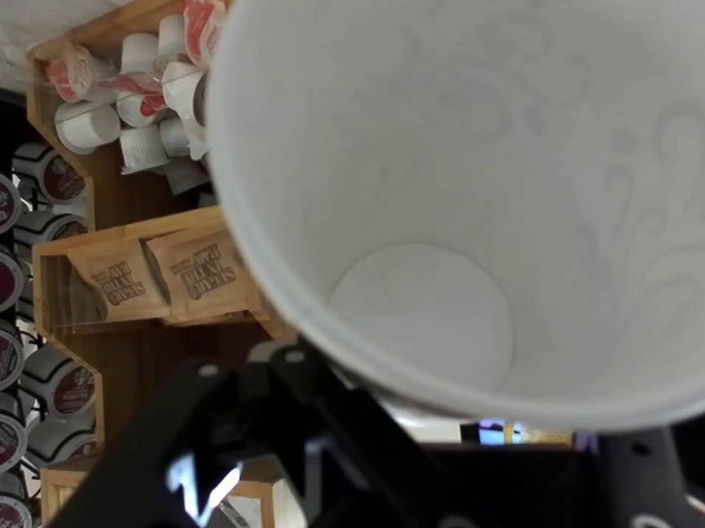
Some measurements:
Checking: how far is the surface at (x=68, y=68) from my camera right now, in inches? 13.2 in
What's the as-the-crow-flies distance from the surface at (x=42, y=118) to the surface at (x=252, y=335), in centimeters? 23.1 cm
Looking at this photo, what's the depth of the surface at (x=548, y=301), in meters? 0.229 m
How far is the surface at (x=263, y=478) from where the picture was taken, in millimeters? 262 mm
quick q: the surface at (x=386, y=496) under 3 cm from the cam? no
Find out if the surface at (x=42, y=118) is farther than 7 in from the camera yes
